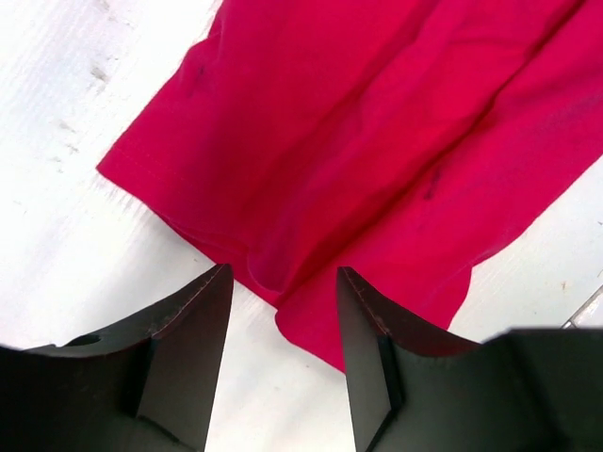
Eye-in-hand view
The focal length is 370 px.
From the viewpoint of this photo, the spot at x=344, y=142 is 18.9 cm away.
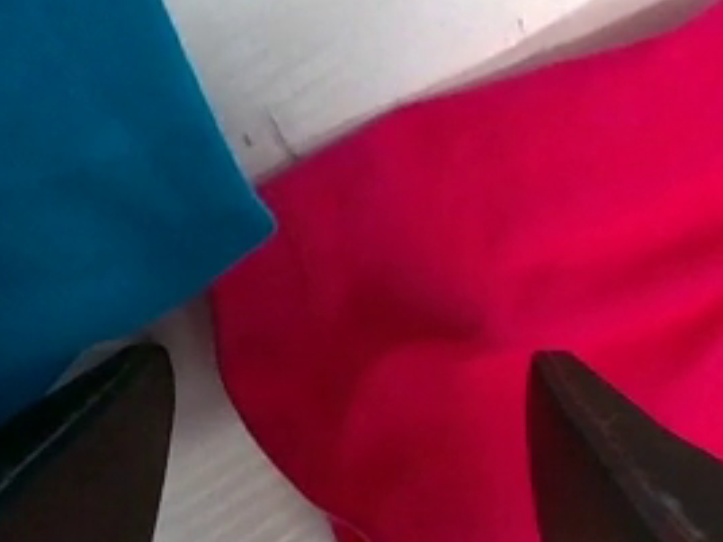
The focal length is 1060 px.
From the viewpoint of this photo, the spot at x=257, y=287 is 15.0 cm away.
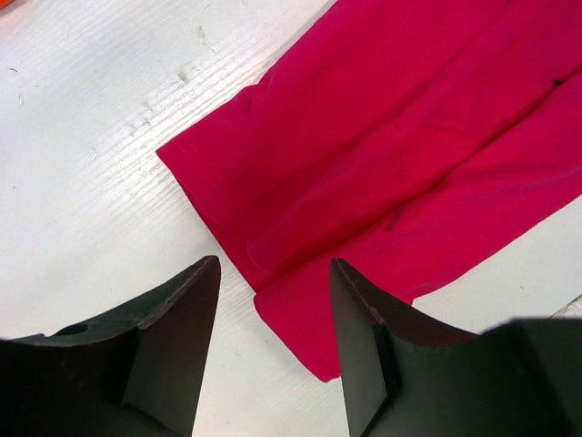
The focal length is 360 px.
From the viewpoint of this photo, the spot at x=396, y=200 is 25.9 cm away.
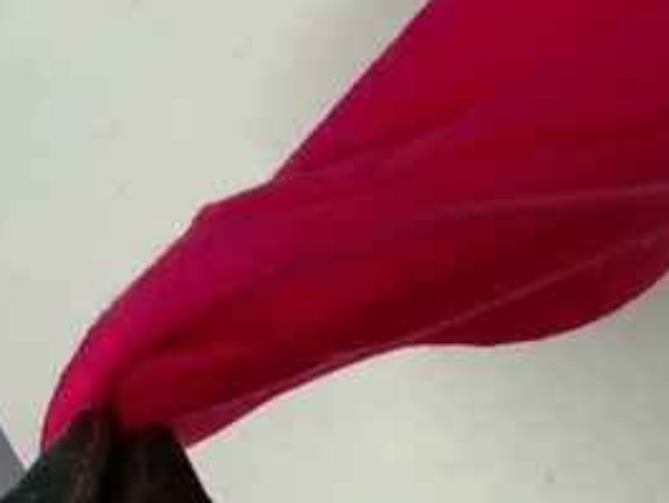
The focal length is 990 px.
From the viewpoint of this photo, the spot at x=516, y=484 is 21.8 cm away.
